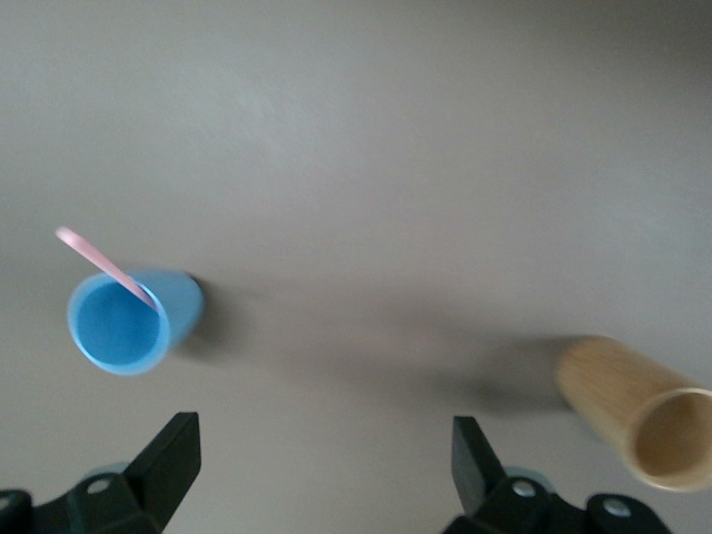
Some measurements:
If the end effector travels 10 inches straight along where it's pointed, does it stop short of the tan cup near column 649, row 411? Nope
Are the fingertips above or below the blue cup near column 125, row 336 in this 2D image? The fingertips appear below the blue cup near column 125, row 336 in the 2D image.
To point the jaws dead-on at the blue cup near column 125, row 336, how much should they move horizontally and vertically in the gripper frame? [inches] It's 8.0 inches to the left and 1.2 inches down.
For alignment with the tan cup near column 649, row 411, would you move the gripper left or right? Easy: right.
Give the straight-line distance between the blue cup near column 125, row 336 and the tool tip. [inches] That's about 12.1 inches.
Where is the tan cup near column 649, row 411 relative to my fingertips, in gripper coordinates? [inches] The hand-frame displacement from the fingertips to the tan cup near column 649, row 411 is 9.0 inches to the right, 2.5 inches down and 5.7 inches forward.
